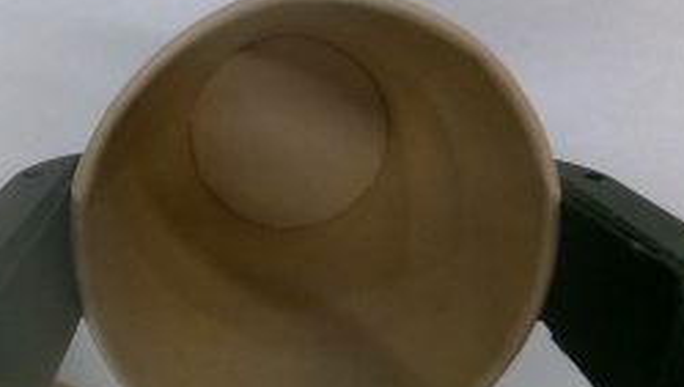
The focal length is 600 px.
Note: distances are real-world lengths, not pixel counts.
Q1. how far is it the point at x=146, y=352 to the point at x=633, y=94
A1. Approximately 186 mm.

Q2. Which of these is closer to the viewer: the point at x=561, y=374 or the point at x=311, y=149?
A2. The point at x=311, y=149.

Q3. checking depth order, the point at x=633, y=94 or the point at x=45, y=182 nearer the camera?
A3. The point at x=45, y=182.

Q4. Could you estimate how far the point at x=501, y=119 is from the camera?
A4. Approximately 93 mm.

Q5. Camera-to-point at x=146, y=352 range?
A5. Approximately 93 mm.

